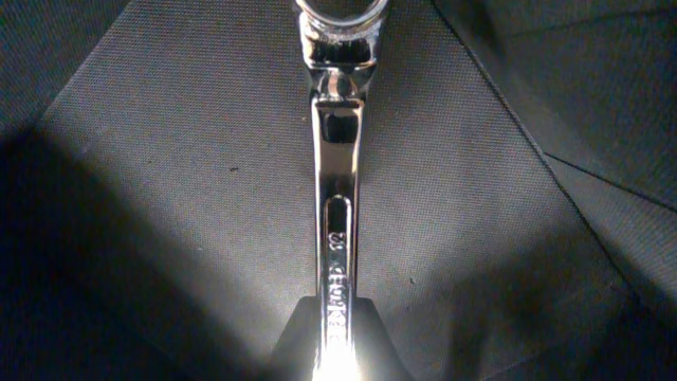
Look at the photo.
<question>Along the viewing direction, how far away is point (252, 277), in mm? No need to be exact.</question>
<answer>about 139 millimetres</answer>
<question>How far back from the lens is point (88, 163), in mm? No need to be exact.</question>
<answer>about 128 millimetres</answer>
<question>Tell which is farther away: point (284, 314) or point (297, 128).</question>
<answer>point (284, 314)</answer>
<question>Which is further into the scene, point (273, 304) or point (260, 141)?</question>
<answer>point (273, 304)</answer>
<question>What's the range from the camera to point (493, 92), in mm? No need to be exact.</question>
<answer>about 105 millimetres</answer>
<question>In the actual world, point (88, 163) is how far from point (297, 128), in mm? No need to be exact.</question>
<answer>about 82 millimetres</answer>
